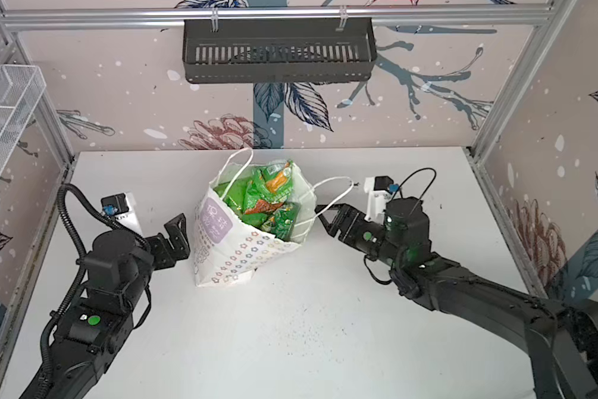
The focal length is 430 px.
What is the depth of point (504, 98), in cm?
110.8
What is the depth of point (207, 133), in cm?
122.2
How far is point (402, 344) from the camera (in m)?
0.89
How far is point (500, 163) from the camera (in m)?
1.18
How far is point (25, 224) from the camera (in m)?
1.13
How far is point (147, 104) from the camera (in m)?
1.13
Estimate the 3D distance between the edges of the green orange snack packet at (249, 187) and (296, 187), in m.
0.11
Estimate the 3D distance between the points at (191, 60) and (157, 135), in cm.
33.4
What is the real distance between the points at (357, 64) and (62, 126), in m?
0.80
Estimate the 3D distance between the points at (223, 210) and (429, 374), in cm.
51.9
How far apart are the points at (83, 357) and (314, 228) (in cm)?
46.9
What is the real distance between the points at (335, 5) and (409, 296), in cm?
63.3
